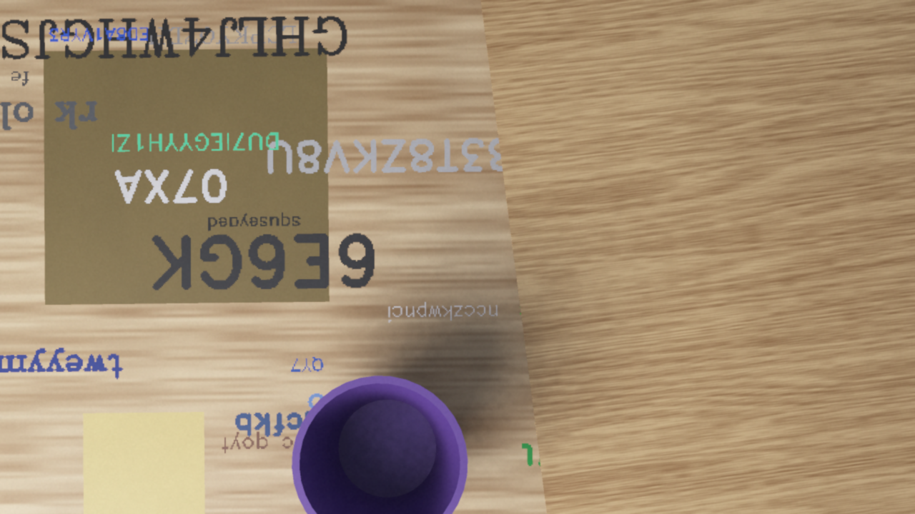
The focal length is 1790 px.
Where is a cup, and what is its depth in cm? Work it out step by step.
Position in the image: (379, 451)
Edges: (294, 444), (465, 444)
Apparent size = 465 - 294 = 171 px
True size ~ 6.7 cm
Depth = focal length * true size / apparent size = 1790 * 6.7 / 171 = 70.1 cm
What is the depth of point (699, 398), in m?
0.78
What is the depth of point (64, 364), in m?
0.78
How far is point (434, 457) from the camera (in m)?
0.78
